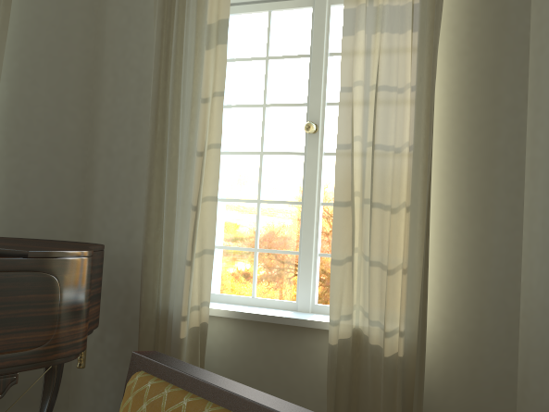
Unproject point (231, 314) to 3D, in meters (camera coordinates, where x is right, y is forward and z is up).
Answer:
(-0.23, 4.54, -0.59)

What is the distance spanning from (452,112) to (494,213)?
0.54 metres

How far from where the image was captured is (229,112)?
16.6 feet

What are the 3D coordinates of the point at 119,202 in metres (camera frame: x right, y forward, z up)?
(-0.95, 5.01, 0.02)

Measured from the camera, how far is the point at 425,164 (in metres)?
3.99

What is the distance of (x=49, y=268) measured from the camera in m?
3.19

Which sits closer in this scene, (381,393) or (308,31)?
(381,393)

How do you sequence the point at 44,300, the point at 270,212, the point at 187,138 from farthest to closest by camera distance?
the point at 270,212
the point at 187,138
the point at 44,300

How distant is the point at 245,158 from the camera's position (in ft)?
16.3

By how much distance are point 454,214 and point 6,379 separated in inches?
86.5

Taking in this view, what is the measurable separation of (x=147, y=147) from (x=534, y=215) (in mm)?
2300

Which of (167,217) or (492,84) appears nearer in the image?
(492,84)

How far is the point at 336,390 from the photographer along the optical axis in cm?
411

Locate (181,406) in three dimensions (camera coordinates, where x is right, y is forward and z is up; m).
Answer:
(-0.14, 1.23, -0.30)

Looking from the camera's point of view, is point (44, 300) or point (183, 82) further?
point (183, 82)

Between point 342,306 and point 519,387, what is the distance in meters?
0.90

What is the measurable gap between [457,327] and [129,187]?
2.14 metres

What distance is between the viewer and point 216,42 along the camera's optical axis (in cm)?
451

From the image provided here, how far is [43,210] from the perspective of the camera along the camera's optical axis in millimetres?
5077

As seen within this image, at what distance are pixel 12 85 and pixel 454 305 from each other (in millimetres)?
2958

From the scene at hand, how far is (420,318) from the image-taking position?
391 centimetres

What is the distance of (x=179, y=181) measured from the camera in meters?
4.64

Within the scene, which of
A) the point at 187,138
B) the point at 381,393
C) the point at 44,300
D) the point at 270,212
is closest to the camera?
the point at 44,300
